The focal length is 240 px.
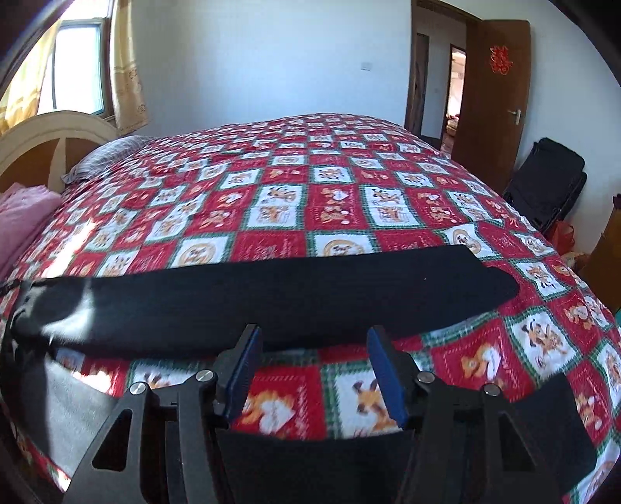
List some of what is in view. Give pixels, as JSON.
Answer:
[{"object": "window", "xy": [78, 66]}]

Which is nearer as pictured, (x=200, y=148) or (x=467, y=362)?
(x=467, y=362)

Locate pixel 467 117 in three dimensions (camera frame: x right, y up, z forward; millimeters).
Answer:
(1733, 1671, 1853)

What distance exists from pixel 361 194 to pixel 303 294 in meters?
0.265

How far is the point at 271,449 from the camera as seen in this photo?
0.131 meters

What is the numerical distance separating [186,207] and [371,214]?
0.346 meters

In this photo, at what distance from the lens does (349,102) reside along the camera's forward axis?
181.8 centimetres

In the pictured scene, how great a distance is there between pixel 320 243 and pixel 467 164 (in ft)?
9.055

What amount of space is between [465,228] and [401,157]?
385 millimetres

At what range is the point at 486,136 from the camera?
5.458 ft

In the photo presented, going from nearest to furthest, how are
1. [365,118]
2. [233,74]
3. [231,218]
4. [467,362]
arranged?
[467,362]
[231,218]
[365,118]
[233,74]

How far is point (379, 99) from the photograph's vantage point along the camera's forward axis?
5.870 feet

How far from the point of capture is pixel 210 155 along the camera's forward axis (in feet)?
2.155

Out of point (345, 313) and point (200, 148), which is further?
point (200, 148)

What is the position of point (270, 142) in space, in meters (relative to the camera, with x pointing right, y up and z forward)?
(-0.141, 0.420, 0.719)

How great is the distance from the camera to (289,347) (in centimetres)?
19.9

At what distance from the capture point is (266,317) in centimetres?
22.0

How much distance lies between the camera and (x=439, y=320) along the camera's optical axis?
0.209m
